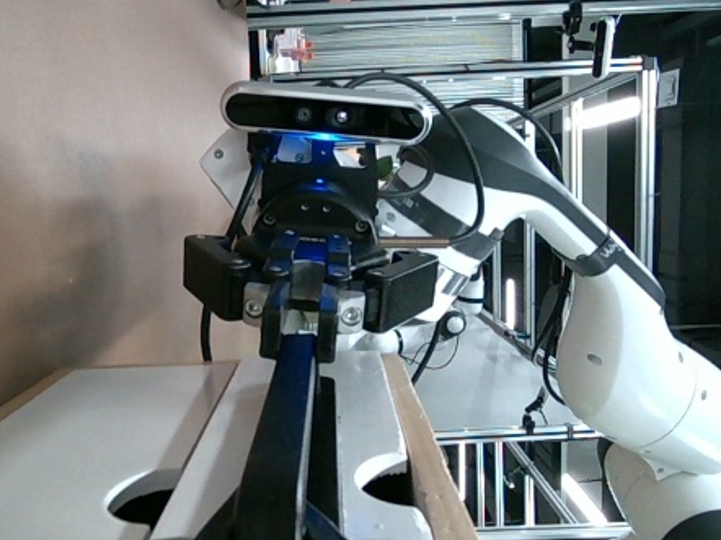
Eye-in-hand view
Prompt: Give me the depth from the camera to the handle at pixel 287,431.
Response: Approximately 0.157 m

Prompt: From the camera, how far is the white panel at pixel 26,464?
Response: Approximately 0.241 m

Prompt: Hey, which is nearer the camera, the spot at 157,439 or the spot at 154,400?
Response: The spot at 157,439

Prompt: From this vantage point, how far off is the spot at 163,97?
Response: Approximately 0.674 m

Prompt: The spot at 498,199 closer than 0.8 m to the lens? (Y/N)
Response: Y

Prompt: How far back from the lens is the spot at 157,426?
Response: Approximately 0.277 m

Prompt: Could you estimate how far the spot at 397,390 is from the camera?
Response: Approximately 0.305 m

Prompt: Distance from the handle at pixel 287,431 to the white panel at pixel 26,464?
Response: Approximately 0.148 m

